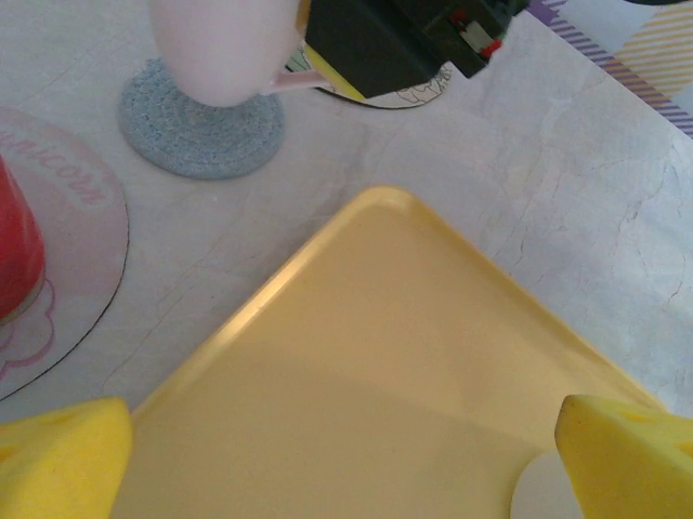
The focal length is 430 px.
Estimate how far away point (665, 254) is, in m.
0.36
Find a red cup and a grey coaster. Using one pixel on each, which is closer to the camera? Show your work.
Red cup: at (23, 260), depth ≈ 18.7 cm
Grey coaster: at (193, 140), depth ≈ 26.7 cm
Compare the depths: 18.7 < 26.7
Answer: red cup
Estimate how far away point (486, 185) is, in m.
0.34
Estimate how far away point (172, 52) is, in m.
0.20
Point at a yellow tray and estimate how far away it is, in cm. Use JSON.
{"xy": [391, 381], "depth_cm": 23.9}
